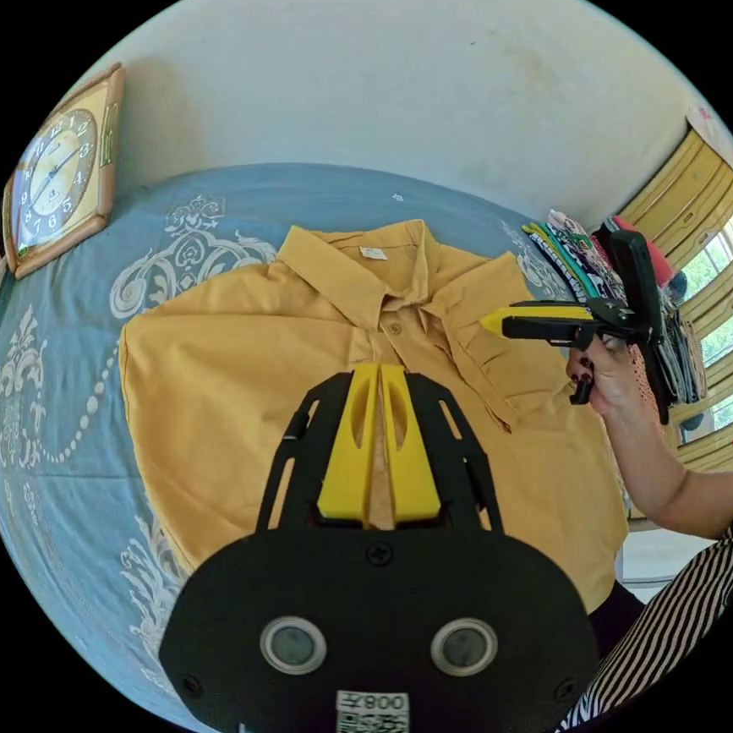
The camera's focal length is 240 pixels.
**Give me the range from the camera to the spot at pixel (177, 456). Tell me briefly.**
The distance from the camera to the spot at pixel (177, 456) is 7.0 in.

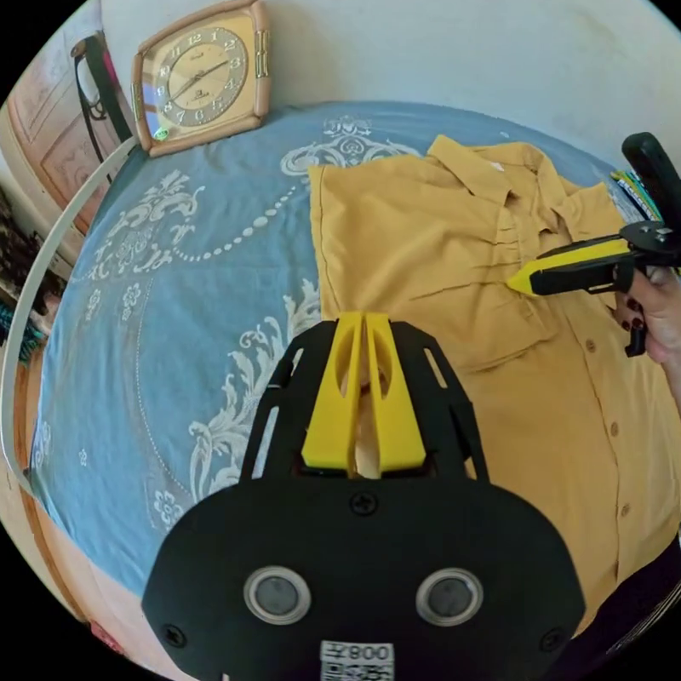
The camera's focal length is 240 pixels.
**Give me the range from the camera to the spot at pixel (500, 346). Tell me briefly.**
The distance from the camera to the spot at pixel (500, 346) is 8.6 in.

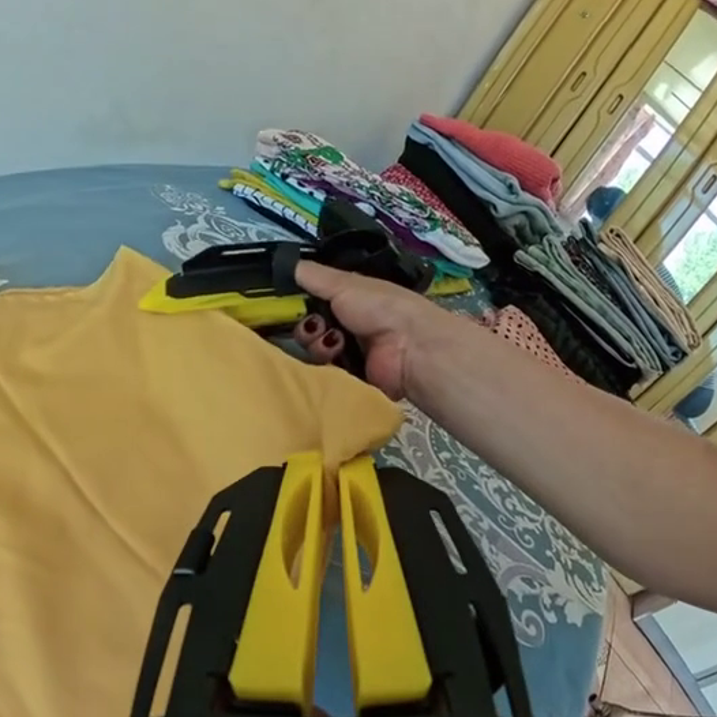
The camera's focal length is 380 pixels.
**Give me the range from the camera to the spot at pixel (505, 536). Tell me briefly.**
The distance from the camera to the spot at pixel (505, 536) is 14.1 in.

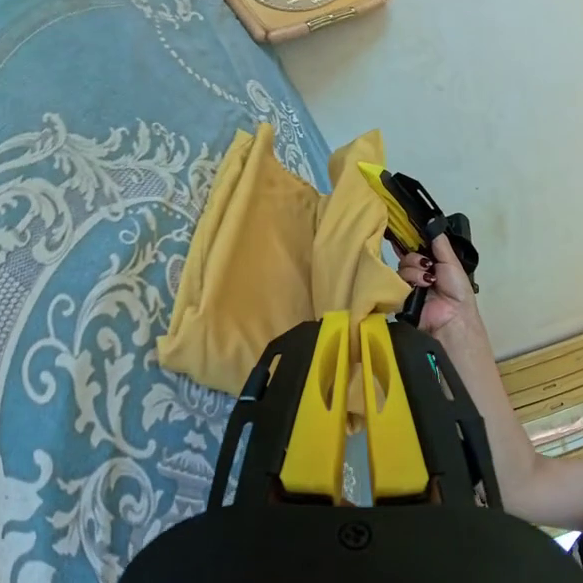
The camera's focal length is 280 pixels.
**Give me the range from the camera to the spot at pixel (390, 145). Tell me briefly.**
The distance from the camera to the spot at pixel (390, 145) is 34.1 in.

